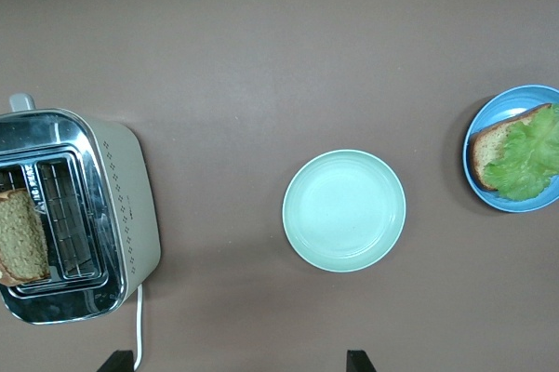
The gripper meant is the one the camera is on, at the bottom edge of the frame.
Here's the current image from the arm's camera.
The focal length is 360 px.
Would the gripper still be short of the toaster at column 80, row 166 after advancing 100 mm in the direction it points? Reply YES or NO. YES.
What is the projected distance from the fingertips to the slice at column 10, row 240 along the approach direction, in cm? Approximately 22.8 cm.
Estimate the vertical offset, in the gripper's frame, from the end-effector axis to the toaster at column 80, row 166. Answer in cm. Up by 10.2 cm.
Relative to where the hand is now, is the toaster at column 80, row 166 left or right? Left.
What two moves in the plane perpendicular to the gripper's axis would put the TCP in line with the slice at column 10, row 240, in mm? Left by 267 mm and up by 22 mm.
